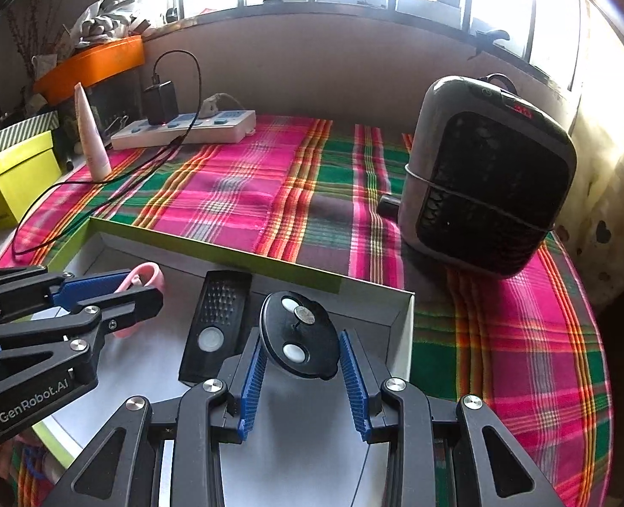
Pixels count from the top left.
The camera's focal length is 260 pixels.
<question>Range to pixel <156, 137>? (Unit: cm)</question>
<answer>31.7 cm</answer>
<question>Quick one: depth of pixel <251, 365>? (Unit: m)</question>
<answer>0.088 m</answer>
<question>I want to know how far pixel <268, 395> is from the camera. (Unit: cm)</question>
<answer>11.7 cm</answer>
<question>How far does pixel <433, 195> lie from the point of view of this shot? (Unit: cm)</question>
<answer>15.0 cm</answer>
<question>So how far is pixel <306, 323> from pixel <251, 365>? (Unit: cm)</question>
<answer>3.4 cm</answer>
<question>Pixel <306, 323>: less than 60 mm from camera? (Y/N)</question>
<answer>N</answer>
